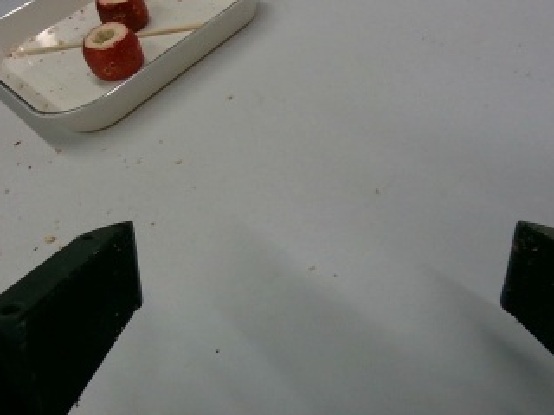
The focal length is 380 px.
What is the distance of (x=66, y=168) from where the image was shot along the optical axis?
180 mm

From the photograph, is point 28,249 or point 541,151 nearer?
point 541,151

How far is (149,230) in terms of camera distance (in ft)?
0.49

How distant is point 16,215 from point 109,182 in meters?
0.04

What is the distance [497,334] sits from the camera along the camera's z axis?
4.04 inches

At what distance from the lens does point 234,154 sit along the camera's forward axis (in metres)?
0.16

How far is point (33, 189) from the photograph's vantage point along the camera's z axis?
0.18 metres

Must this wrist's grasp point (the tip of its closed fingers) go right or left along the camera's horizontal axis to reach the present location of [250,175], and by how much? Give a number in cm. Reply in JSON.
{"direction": "left", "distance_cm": 2.2}

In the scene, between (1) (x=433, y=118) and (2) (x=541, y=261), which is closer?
(2) (x=541, y=261)

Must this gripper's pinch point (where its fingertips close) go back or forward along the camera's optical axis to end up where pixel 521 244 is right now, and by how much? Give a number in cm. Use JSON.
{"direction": "back", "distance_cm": 3.5}

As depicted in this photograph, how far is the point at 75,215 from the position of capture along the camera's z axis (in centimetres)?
16.2

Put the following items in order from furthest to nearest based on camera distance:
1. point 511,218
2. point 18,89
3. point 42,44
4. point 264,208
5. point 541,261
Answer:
point 42,44
point 18,89
point 264,208
point 511,218
point 541,261

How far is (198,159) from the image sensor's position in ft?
0.55

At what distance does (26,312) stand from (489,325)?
11.0 centimetres

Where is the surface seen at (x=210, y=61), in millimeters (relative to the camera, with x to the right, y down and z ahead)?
(-37, -81, 208)

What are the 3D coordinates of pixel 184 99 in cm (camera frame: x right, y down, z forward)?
(-4.7, -5.5, 19.3)

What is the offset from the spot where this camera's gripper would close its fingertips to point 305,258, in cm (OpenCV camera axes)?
(-0.1, 1.1, 1.6)

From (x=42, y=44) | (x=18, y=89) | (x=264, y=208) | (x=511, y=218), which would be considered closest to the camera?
(x=511, y=218)

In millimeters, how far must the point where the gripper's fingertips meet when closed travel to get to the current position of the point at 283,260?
23

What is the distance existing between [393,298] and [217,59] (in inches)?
6.31

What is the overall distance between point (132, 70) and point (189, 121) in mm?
56

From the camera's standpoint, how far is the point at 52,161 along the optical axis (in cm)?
18.5

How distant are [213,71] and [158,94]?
0.03 metres

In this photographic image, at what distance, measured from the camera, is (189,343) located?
119mm

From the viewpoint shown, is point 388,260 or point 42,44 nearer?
point 388,260

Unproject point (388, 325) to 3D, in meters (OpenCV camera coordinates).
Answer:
(0.033, 0.035, 0.110)

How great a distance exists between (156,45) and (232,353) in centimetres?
18.7
